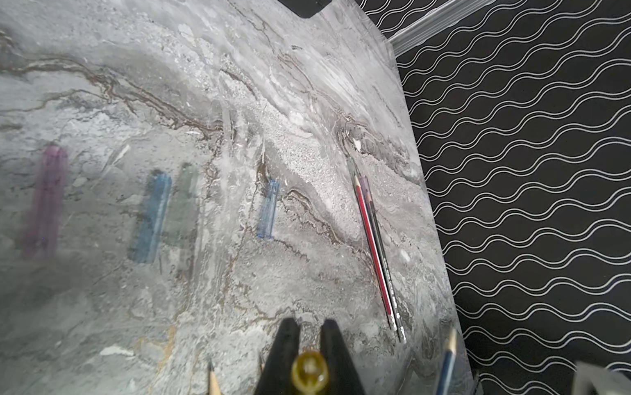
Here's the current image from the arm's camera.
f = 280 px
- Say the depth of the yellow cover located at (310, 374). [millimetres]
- 74 millimetres
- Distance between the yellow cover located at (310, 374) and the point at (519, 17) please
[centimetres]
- 75.9 centimetres
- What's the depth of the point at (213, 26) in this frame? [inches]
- 8.7 inches
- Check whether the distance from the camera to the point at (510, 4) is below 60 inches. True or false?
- true
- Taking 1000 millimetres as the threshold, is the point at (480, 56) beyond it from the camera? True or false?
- false
